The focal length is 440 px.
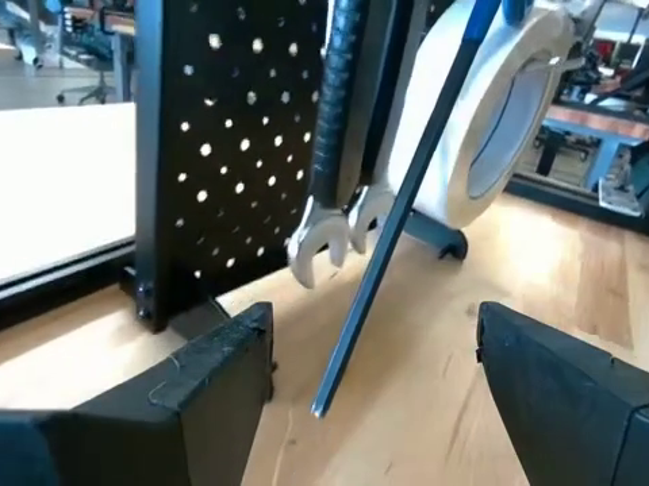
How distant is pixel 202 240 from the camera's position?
24.1cm

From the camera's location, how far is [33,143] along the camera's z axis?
52.6 cm

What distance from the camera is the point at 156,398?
0.199 ft

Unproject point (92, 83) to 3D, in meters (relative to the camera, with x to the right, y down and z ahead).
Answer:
(-1.881, -1.303, 3.623)

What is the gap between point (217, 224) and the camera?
245 mm

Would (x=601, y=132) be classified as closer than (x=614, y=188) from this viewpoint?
No

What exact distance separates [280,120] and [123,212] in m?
0.216

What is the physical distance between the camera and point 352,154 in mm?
125

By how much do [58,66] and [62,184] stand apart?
13.006ft

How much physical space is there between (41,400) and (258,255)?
13.8cm

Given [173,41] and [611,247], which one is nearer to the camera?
[173,41]

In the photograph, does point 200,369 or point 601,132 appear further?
point 601,132

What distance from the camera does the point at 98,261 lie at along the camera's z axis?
28.1 centimetres

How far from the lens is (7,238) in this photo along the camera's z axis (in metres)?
0.326

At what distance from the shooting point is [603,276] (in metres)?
0.427

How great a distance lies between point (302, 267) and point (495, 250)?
0.342 m

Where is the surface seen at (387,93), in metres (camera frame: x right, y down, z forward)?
(0.020, -0.046, 0.135)
